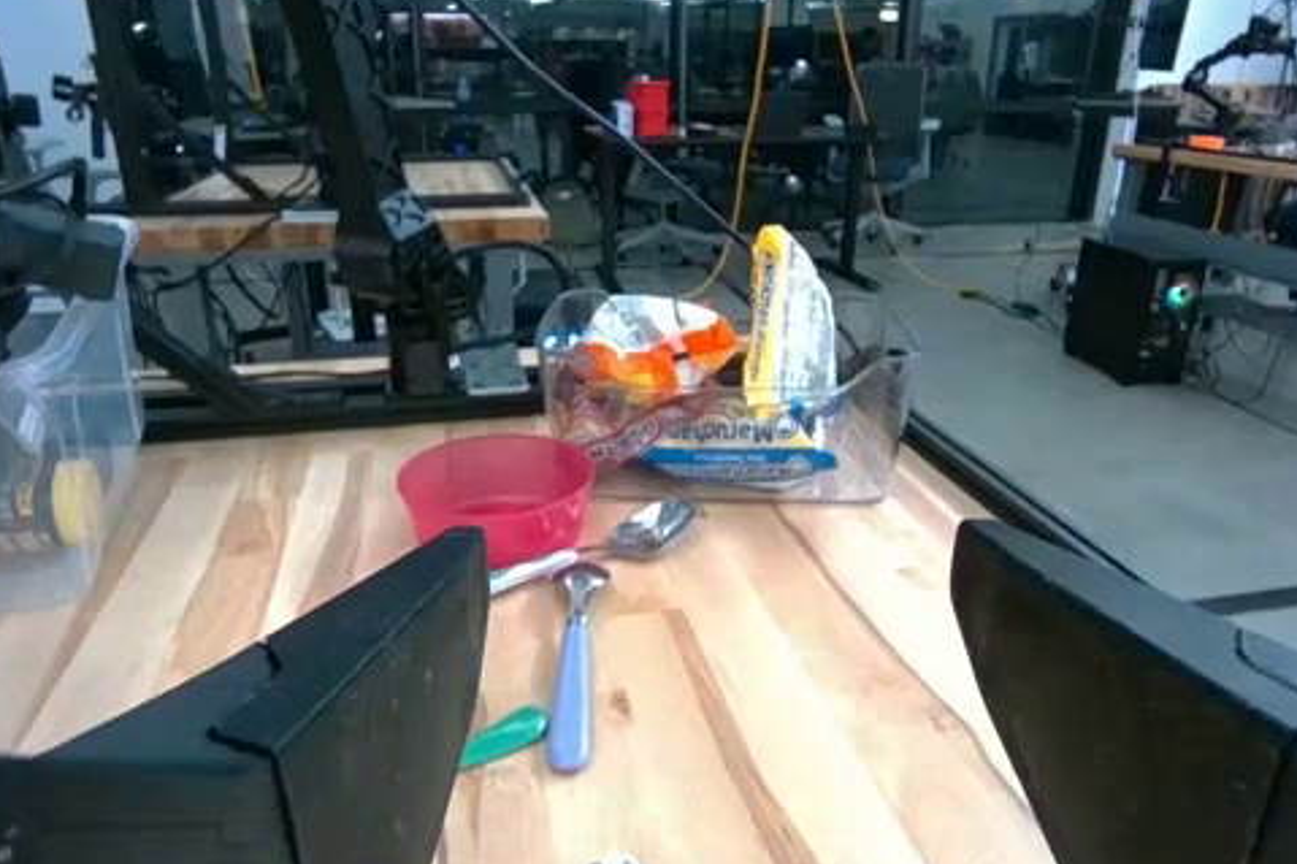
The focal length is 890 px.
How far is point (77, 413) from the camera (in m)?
0.468
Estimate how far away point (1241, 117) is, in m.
3.050
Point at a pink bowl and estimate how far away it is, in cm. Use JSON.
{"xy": [507, 483], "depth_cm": 58.9}
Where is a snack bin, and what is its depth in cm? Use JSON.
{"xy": [699, 445], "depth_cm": 60.1}
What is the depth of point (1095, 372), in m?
3.369
